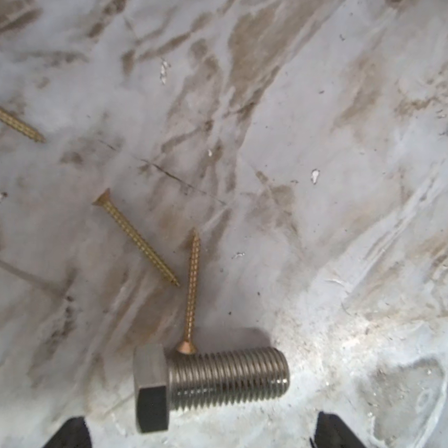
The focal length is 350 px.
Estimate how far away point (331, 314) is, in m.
0.128
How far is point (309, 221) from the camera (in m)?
0.123
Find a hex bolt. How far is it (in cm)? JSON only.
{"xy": [178, 382], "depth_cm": 10.9}
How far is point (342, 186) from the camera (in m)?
0.122
